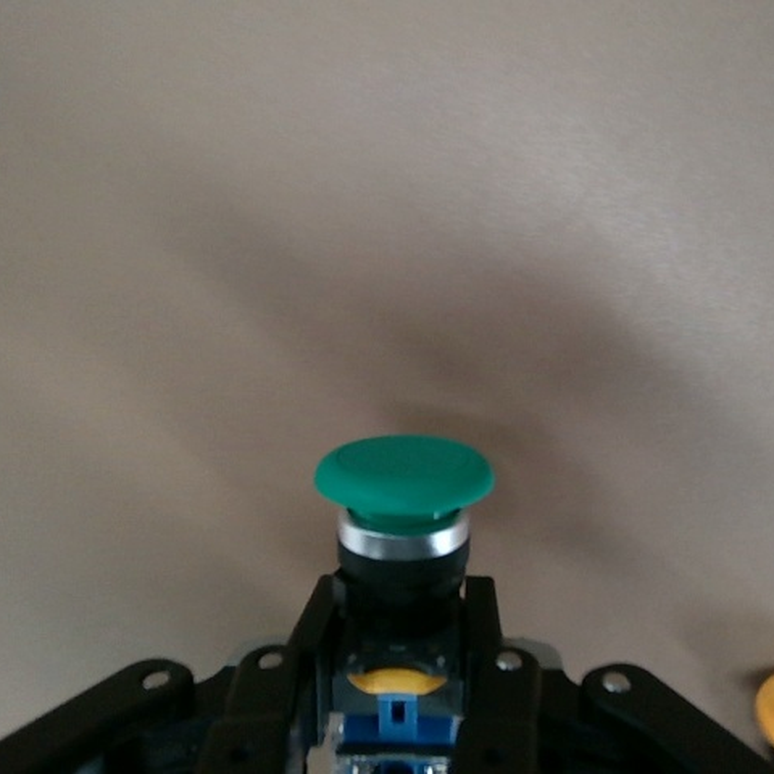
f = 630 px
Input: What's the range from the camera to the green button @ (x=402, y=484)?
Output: approx. 13.4 centimetres
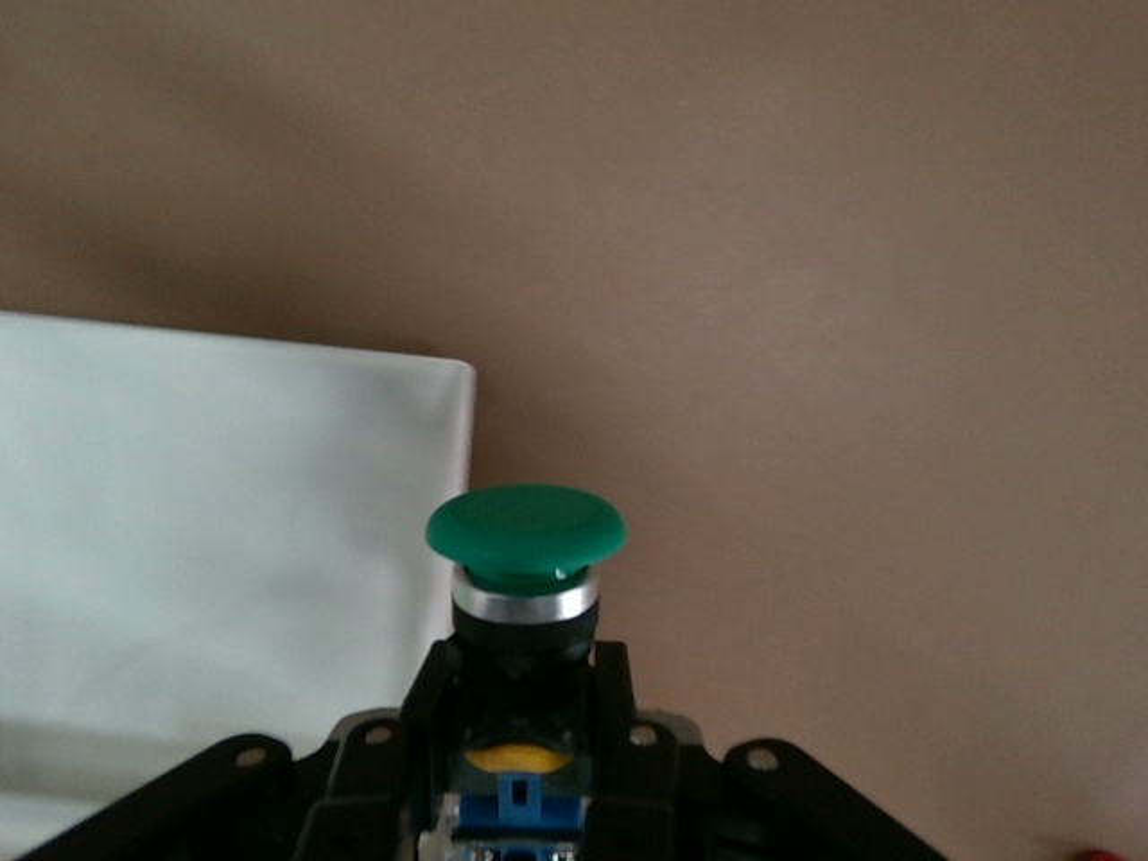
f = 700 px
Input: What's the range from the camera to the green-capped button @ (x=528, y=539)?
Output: approx. 13.5 centimetres
